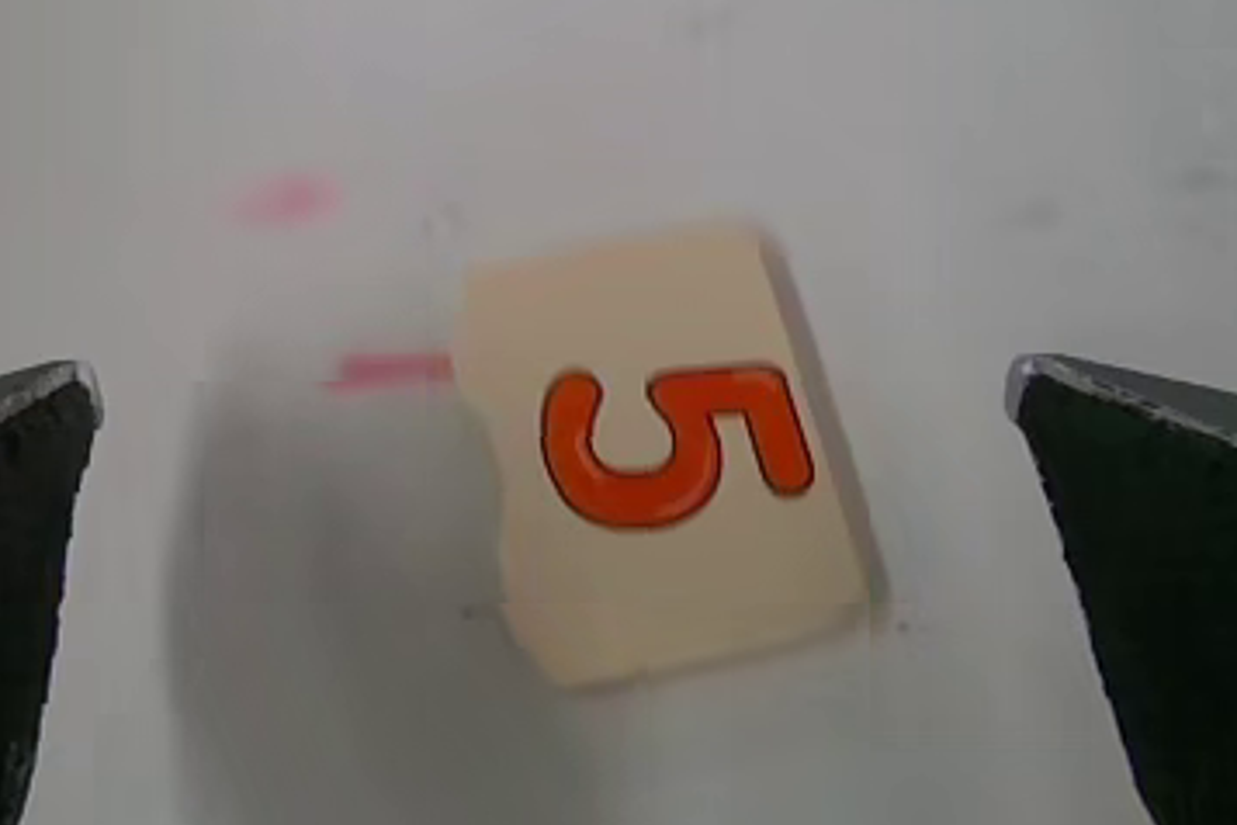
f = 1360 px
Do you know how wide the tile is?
2.8 centimeters.
